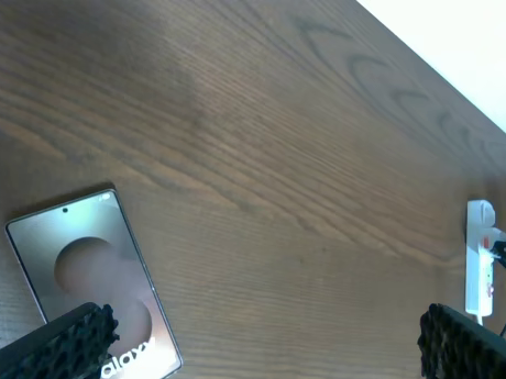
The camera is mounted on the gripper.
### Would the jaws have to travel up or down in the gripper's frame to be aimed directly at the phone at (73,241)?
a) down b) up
a)

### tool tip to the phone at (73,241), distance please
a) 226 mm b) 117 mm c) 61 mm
a)

